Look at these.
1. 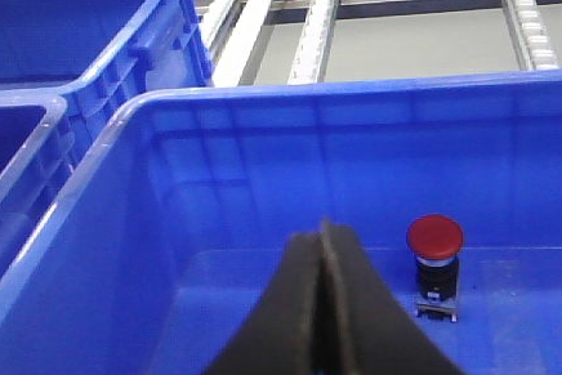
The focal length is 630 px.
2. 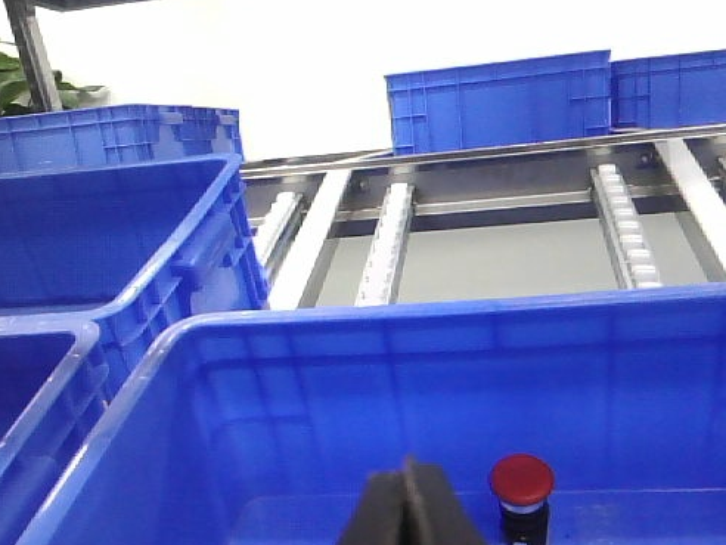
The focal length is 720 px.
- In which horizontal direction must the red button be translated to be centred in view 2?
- left
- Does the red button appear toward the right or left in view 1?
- right
